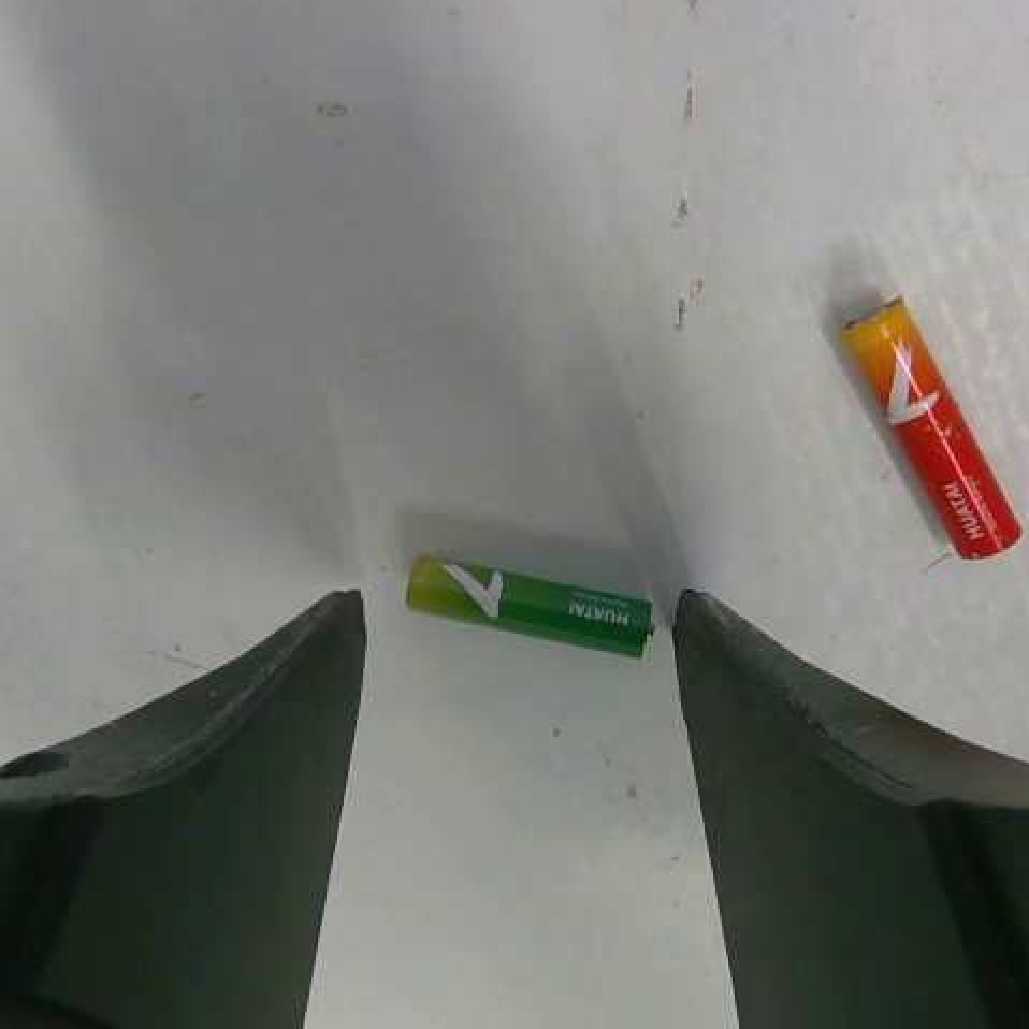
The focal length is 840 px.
Determine the physical width of the green battery @ [527, 606]. I need it in centimeters. Reply in plain English.
Answer:
A grasp on the green battery @ [527, 606] requires a jaw opening of about 1.0 cm.
What distance separates the red battery @ [931, 426] from the camera in centimeters? Reply in plain English.
Answer:
From where the picture was taken, the red battery @ [931, 426] is about 12.8 cm away.
Determine the length of the red battery @ [931, 426]. I need it in centimeters. Reply in plain English.
Answer:
The span of the red battery @ [931, 426] along its longest direction is 4.3 cm.
What depth would a depth sensor at the camera report for the green battery @ [527, 606] in centimeters? Reply in plain English.
Answer:
The distance from the camera to the green battery @ [527, 606] is 14.7 cm.
Longest side of the green battery @ [527, 606] — how long in centimeters? Reply in plain English.
Answer:
The overall length of the green battery @ [527, 606] works out to 4.4 cm.
